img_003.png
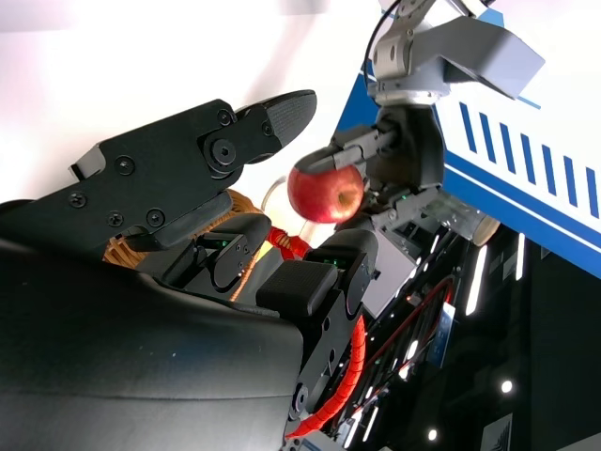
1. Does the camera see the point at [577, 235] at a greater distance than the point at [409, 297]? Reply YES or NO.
NO
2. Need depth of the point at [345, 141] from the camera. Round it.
0.33 meters
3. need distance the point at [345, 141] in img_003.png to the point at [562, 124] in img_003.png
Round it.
0.98 meters
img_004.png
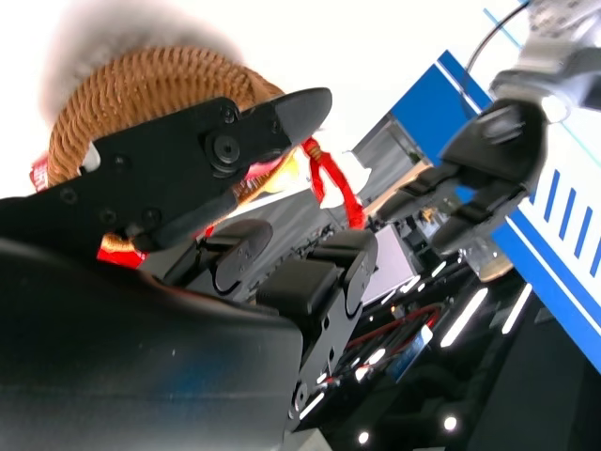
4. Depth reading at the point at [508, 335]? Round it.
4.08 meters
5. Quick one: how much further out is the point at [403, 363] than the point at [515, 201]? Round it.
4.07 meters
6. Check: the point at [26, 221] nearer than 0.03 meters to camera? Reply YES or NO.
NO
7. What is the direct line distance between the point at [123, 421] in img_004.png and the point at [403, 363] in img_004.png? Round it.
4.80 meters
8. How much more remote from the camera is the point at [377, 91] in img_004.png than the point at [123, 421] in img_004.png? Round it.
0.54 meters
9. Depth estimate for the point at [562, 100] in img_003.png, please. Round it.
0.98 meters
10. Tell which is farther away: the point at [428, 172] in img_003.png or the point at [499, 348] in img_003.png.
the point at [499, 348] in img_003.png
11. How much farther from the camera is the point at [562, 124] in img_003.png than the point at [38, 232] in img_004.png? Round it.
0.95 meters
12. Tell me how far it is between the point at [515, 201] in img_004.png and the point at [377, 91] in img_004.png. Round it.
0.33 meters
